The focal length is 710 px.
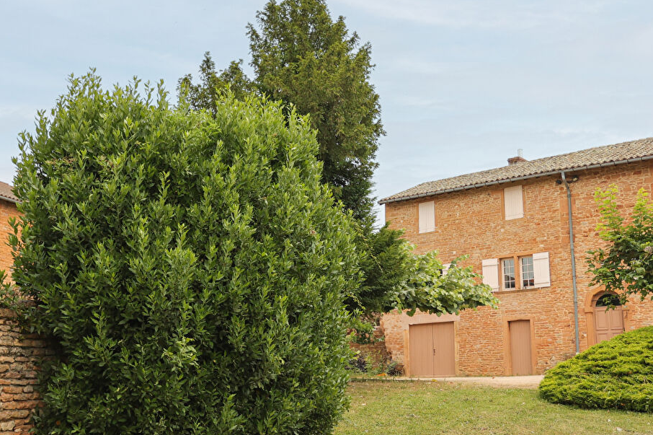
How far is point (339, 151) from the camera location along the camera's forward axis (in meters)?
16.1

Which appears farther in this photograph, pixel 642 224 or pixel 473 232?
pixel 473 232

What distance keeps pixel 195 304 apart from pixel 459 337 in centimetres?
2003

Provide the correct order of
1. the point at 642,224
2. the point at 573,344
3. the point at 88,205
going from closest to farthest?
the point at 88,205
the point at 642,224
the point at 573,344

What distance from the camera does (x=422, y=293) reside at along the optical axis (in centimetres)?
1691

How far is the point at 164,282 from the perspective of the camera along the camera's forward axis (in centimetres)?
749

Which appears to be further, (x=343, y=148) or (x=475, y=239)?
(x=475, y=239)

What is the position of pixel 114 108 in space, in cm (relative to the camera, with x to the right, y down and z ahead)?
(-250, -129, 843)

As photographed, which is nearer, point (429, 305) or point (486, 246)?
point (429, 305)

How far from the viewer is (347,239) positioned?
30.9ft

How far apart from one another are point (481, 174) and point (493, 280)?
4.98 meters

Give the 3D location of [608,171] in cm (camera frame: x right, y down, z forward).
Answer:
(955, -156, 2360)

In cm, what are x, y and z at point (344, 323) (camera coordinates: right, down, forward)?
(24, 141, 944)

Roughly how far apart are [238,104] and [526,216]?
18355mm

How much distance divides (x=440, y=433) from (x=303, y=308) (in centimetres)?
375

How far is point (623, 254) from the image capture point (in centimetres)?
1556

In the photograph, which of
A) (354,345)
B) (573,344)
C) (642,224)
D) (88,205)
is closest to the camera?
(88,205)

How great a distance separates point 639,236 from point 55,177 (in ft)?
41.2

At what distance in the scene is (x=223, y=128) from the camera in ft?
28.3

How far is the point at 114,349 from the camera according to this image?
7654 mm

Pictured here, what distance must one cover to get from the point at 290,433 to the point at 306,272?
76.6 inches

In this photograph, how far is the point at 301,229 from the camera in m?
8.59

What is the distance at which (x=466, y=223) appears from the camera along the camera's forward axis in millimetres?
26811
